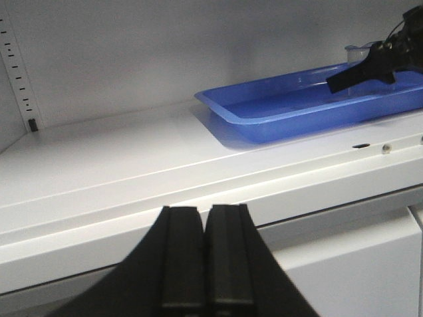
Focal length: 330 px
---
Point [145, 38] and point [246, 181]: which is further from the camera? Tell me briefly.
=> Point [145, 38], by depth.
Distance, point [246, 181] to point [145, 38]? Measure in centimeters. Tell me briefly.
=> Looks like 44.6 centimeters.
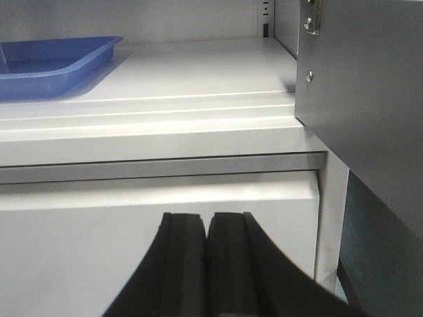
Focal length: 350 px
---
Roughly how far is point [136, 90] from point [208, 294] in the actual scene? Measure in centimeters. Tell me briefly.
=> Close to 33.8 centimeters.
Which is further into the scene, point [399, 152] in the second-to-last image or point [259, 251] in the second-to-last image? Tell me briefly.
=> Point [399, 152] in the second-to-last image, I'd say.
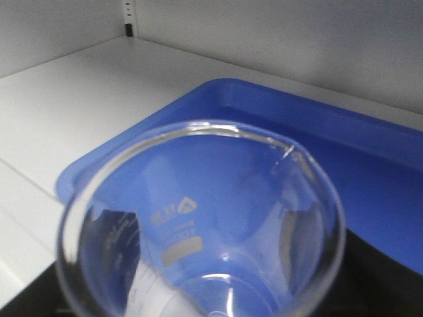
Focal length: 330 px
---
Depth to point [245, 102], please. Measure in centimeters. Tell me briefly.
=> Estimated at 41.3 centimeters.
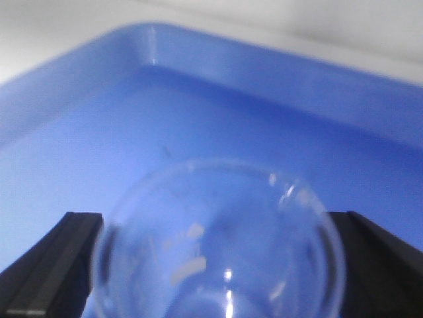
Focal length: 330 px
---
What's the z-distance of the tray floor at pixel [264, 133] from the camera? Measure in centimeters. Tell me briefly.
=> It's 23.0 centimeters away.
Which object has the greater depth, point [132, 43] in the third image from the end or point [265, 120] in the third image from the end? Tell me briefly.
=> Looks like point [132, 43] in the third image from the end.
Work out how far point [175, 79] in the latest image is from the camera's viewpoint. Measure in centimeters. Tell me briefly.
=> Close to 28.2 centimeters.
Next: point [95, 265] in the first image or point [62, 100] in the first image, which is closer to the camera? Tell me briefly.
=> Point [95, 265] in the first image, by the look of it.
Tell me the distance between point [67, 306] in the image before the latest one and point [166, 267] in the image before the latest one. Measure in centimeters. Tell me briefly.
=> I'd say 5.6 centimeters.
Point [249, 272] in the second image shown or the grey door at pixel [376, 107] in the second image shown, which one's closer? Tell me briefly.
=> The closer one is point [249, 272] in the second image shown.
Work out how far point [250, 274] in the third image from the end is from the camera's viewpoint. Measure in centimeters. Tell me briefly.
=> 8.5 centimeters from the camera.
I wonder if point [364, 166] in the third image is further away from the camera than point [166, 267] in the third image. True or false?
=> True.
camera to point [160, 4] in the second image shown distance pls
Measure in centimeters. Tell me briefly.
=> The camera is 64.4 centimeters from point [160, 4] in the second image shown.
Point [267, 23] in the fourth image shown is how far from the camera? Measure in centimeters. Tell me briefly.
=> Approximately 36.2 centimeters.
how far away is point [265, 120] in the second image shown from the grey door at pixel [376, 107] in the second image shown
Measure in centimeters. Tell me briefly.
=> It comes to 12.4 centimeters.
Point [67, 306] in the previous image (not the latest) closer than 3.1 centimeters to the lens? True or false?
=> False.
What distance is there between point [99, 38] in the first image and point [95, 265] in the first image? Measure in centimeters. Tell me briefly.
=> Roughly 48.0 centimeters.
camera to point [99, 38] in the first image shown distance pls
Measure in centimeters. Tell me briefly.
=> Point [99, 38] in the first image shown sits about 59.5 centimeters away.
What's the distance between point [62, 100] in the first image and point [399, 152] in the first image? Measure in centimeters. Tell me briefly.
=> Straight line: 55.6 centimeters.
